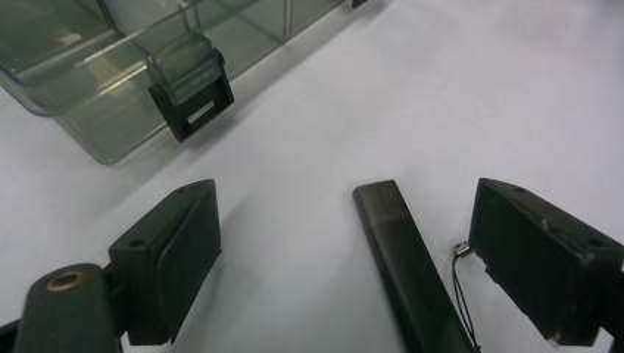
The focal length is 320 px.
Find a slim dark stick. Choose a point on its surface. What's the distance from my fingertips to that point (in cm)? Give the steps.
Where the fingertips would meet: pixel (339, 197), depth ≈ 11.4 cm
Slim dark stick: pixel (411, 271), depth ≈ 9.8 cm
Forward = object depth − fingertip depth = 9.8 − 11.4 = -1.6 cm
Right of the fingertips ≈ 2.1 cm
Down from the fingertips ≈ 2.2 cm
Straight-line distance = √(forward² + right² + down²) = √((-1.6)² + 2.1² + 2.2²) = 3.4 cm
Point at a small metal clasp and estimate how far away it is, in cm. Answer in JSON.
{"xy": [462, 249], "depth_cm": 11.2}
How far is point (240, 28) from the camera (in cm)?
12.1
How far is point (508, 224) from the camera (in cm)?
8.0
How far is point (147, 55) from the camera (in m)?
0.094
